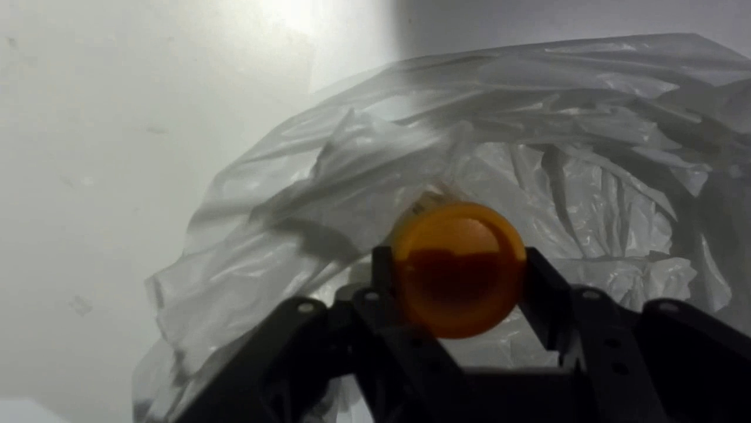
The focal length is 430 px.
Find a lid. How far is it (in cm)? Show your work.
Location: (460, 282)
Opposite edges: (451, 201), (469, 336)
Size in the image = sqrt((469 - 451)^2 + (336 - 201)^2) = 136 px
Physical size: about 5.1 cm
Distance = focal length * physical size / size in the image = 430 * 5.1 / 136 = 16.1 cm
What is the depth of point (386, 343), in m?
0.10
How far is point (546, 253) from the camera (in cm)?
21.2
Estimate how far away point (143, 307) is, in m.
0.22
